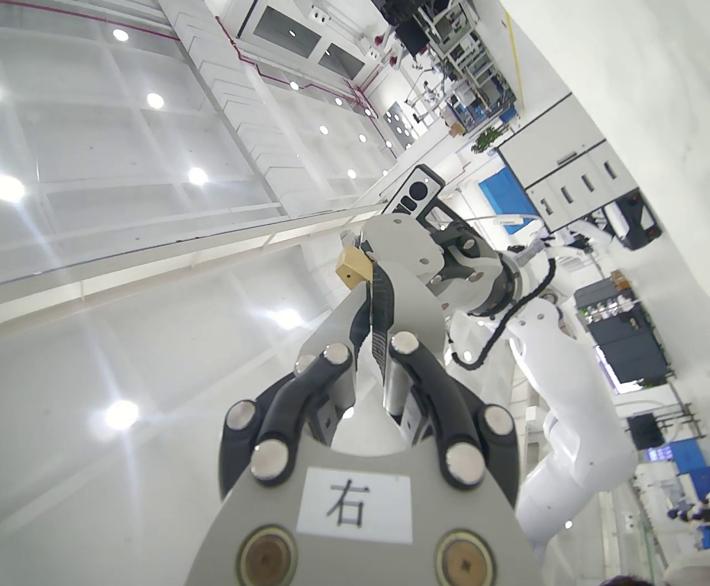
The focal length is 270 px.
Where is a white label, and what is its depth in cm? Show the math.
Pixel: (341, 503)
Edges: (301, 500), (411, 510)
Size in the image = sqrt((411 - 301)^2 + (510 - 500)^2) = 110 px
True size ≈ 2.3 cm
Distance from the camera = focal length * true size / size in the image = 270 * 2.3 / 110 = 5.6 cm
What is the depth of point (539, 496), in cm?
39.0
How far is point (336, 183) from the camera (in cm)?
516.9
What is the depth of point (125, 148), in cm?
301.1
